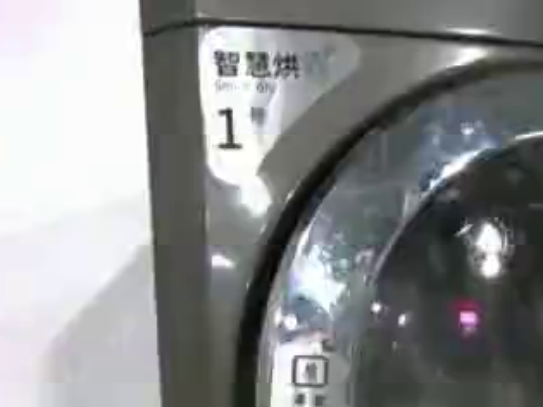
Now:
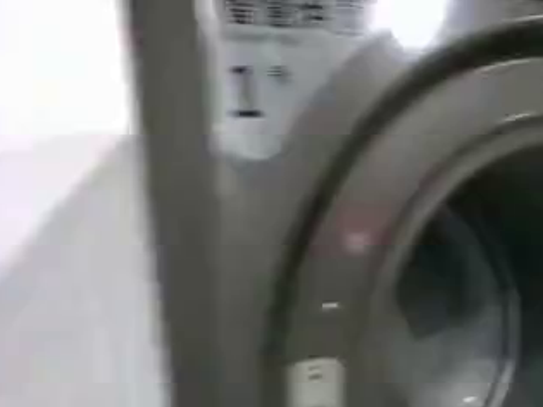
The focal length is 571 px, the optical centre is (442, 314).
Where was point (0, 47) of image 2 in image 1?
[105, 124]
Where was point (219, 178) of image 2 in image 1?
[205, 199]
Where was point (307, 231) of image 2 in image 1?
[279, 244]
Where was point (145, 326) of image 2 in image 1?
hidden
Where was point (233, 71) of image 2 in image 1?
[220, 113]
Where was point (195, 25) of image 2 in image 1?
[191, 79]
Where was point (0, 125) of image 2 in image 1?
[99, 186]
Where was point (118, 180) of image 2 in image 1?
hidden
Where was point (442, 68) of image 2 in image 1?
[402, 105]
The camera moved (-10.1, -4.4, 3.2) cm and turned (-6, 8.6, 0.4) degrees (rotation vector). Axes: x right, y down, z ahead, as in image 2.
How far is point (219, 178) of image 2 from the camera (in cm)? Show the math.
Same point in image 1: (205, 199)
Lens distortion: small
Corrected for the turn = (205, 199) rotated by (6, -8.6, -0.4) degrees = (87, 125)
Shift in x = 87 - 219 = -132 px
Pixels from centre = 87 - 442 = -355 px
Depth = (focal length * move right - pixels from centre * move ahead) / shift = (571 * (-10.1) - (-355) * 3.2) / (-132) = (-5767.1 - (-1136)) / (-132) = -4631.1 / (-132) = 35.1 cm
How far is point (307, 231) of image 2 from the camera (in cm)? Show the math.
Same point in image 1: (279, 244)
Lens distortion: small
Corrected for the turn = (279, 244) rotated by (6, -8.6, -0.4) degrees = (176, 178)
Shift in x = 176 - 307 = -131 px
Pixels from centre = 176 - 442 = -266 px
Depth = (focal length * move right - pixels from centre * move ahead) / shift = (571 * (-10.1) - (-266) * 3.2) / (-131) = (-5767.1 - (-851.2)) / (-131) = -4915.9 / (-131) = 37.5 cm
